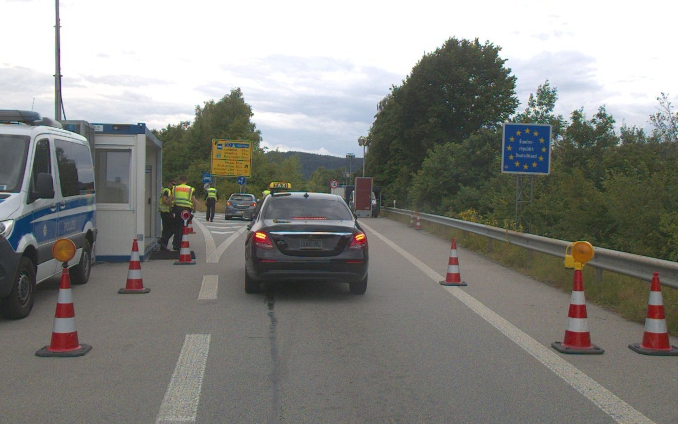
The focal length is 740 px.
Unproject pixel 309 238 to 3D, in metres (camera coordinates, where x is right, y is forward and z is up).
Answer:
(-0.40, 10.13, -0.35)

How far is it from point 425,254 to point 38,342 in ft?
41.1

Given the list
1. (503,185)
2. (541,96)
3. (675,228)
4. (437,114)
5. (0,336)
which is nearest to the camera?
(0,336)

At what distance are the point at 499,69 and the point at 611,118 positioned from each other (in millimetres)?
29300

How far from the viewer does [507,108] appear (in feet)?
169

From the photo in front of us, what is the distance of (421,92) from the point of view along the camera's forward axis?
5072cm

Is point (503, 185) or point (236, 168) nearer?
point (503, 185)

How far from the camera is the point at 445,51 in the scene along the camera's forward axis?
52764mm

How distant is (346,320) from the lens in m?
8.93

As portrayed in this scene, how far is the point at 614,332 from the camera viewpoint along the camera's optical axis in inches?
324

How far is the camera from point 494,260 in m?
17.5

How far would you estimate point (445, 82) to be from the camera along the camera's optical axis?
5045 centimetres

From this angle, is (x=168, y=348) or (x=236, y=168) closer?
(x=168, y=348)

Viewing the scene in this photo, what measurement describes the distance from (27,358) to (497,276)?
924 cm

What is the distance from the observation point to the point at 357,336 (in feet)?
25.9

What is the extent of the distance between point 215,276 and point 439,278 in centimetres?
399

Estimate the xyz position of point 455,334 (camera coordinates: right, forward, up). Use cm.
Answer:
(126, 804, -126)

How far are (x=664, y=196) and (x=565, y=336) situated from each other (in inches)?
360

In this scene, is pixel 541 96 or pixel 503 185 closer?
pixel 503 185

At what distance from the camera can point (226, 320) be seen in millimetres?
8729

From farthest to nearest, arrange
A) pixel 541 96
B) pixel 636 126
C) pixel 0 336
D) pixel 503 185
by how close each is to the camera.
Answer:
1. pixel 541 96
2. pixel 503 185
3. pixel 636 126
4. pixel 0 336

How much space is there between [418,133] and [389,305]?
4209 centimetres

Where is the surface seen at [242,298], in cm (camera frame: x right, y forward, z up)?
(-137, 1049, -117)
